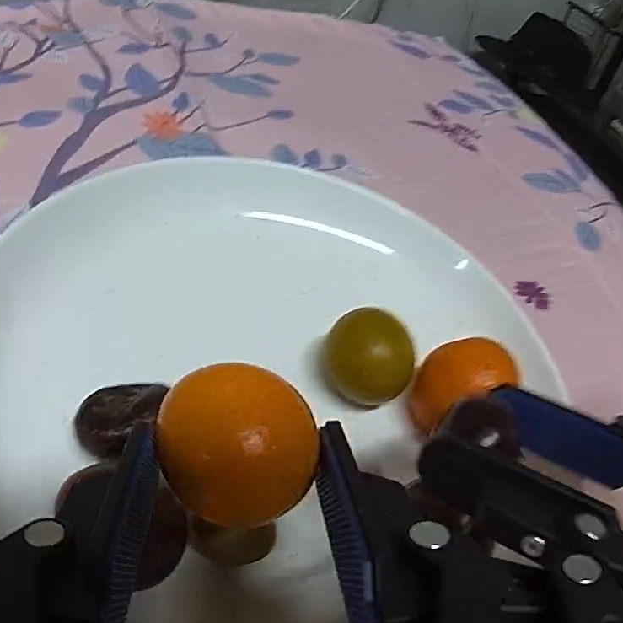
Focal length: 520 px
Query: Ignore everything else; how wide is the green-yellow plum @ 368,356?
Result: Around 38 millimeters, I'd say.
Query: So how far away from us is the white plate @ 158,278 in this picture?
Result: About 227 millimeters.
Query: Using depth, how far is the green-yellow plum @ 368,356 from the white plate @ 158,278?
Result: Roughly 97 millimeters.
